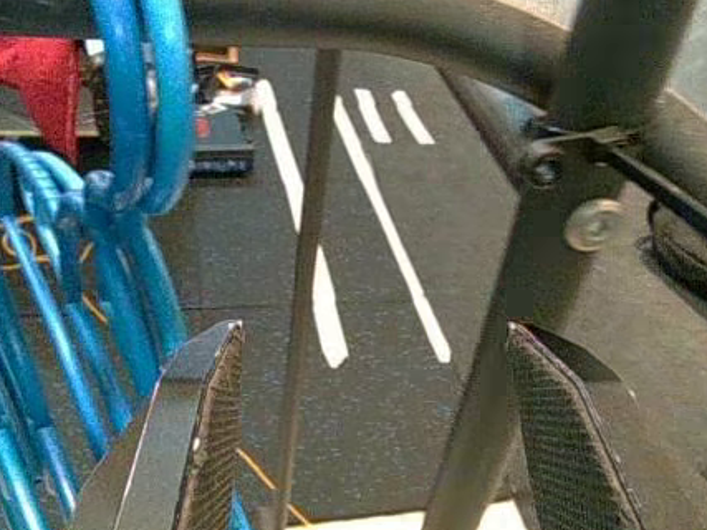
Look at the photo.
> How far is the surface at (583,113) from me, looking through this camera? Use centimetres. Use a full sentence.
The distance between the lens and the surface at (583,113) is 14.0 centimetres.
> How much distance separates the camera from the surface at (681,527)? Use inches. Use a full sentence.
From where the picture was taken, the surface at (681,527) is about 2.7 inches away.
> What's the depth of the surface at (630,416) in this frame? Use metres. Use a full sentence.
Measured from the camera, the surface at (630,416) is 0.084 metres away.
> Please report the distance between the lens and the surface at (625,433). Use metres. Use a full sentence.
Measured from the camera, the surface at (625,433) is 0.081 metres away.
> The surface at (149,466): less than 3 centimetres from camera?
no
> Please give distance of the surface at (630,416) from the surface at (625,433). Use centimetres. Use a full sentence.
The actual distance between the surface at (630,416) and the surface at (625,433) is close to 0.4 centimetres.
